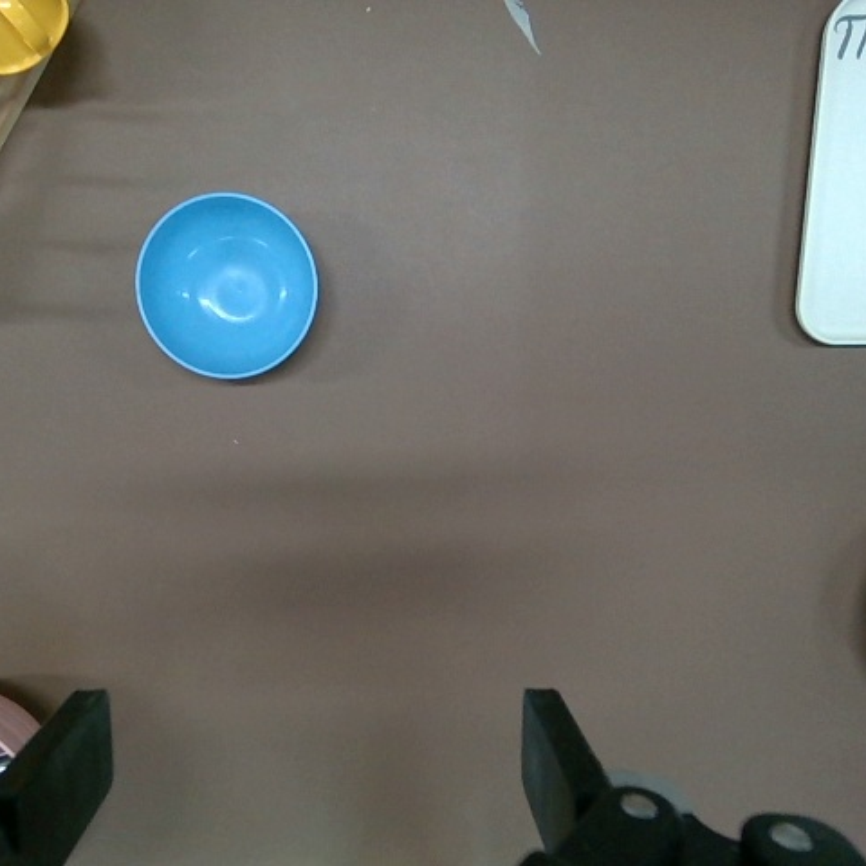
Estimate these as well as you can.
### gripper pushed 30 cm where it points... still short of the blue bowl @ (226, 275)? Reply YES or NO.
YES

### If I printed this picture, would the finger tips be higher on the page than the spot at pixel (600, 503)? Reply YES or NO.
NO

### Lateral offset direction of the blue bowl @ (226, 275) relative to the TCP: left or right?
Left

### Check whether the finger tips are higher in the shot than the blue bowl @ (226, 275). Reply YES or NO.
NO

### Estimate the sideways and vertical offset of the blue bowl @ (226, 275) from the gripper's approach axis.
Left: 9.7 cm, up: 15.8 cm

